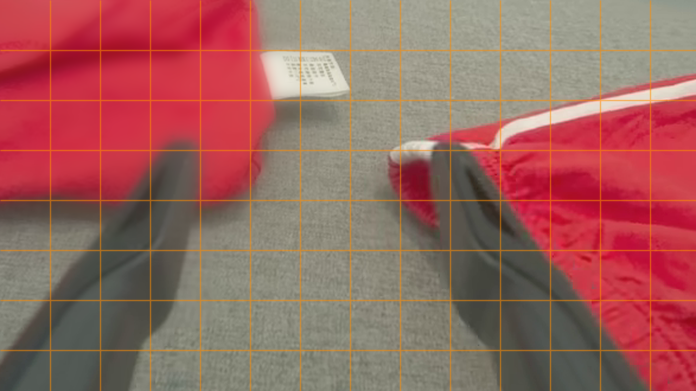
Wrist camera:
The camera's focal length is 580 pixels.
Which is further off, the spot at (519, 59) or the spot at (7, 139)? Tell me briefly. The spot at (519, 59) sits farther back.
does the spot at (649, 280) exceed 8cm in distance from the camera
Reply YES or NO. YES.
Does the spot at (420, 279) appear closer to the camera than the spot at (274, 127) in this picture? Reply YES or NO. YES.
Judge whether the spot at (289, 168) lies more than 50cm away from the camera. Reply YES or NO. NO.
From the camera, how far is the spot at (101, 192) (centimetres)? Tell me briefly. The spot at (101, 192) sits about 17.2cm away.
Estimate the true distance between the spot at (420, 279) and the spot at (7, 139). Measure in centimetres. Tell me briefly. That's roughly 14.1cm.
